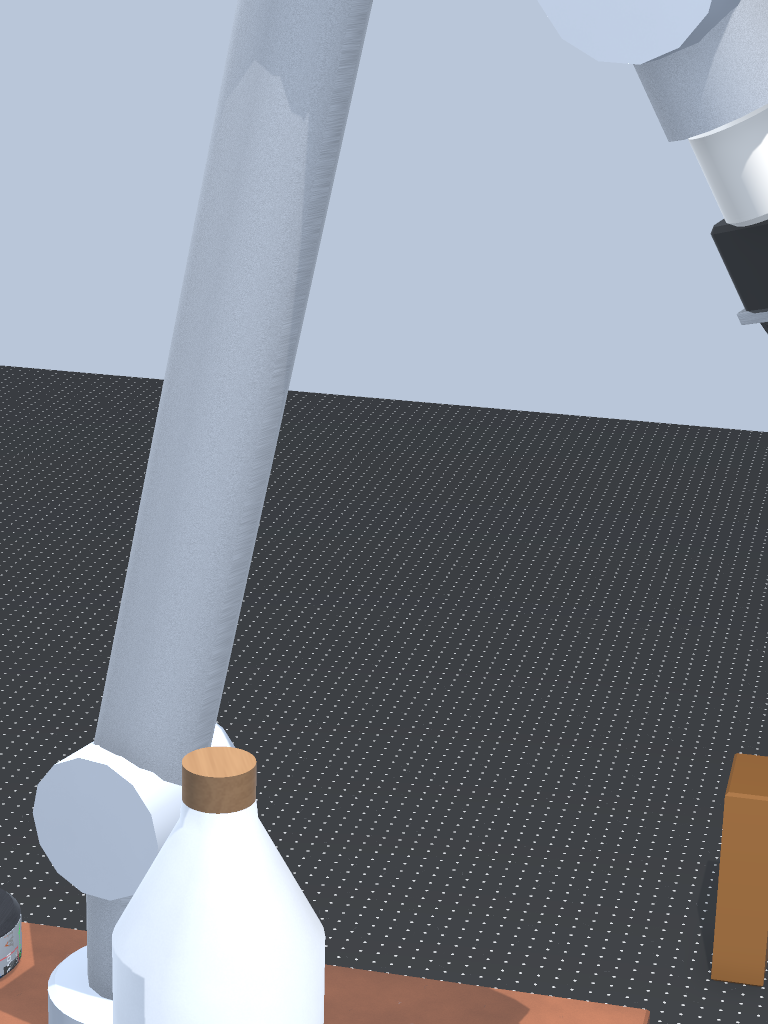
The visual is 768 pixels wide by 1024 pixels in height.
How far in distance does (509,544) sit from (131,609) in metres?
3.55

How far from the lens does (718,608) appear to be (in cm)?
442.8

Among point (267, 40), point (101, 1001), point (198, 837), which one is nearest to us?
point (198, 837)

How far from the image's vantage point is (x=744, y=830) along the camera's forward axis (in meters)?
3.02

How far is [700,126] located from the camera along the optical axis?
0.96 meters

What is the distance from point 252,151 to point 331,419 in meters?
4.47

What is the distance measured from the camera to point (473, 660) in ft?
13.62

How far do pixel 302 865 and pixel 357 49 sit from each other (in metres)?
2.39

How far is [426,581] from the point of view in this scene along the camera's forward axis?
4531 millimetres

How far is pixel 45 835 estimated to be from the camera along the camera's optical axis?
4.181 feet

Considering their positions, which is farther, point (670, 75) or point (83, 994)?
point (83, 994)

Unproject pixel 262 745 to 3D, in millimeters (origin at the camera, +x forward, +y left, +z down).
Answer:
(3780, 196, 376)

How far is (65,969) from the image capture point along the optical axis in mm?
1333

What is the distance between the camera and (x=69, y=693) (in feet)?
13.01

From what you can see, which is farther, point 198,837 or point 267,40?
point 267,40

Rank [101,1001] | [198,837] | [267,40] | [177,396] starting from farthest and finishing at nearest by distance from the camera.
[101,1001] > [177,396] > [267,40] > [198,837]

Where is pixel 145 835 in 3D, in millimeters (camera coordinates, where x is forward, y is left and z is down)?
(1239, 126, 171)

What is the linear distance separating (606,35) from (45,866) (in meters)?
2.58

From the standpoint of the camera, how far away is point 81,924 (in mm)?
3201

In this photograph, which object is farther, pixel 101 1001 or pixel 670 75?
pixel 101 1001

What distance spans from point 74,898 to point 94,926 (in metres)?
2.02

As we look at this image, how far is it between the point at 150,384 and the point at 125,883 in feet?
15.22

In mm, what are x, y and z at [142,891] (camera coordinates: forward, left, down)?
(955, 98, 154)
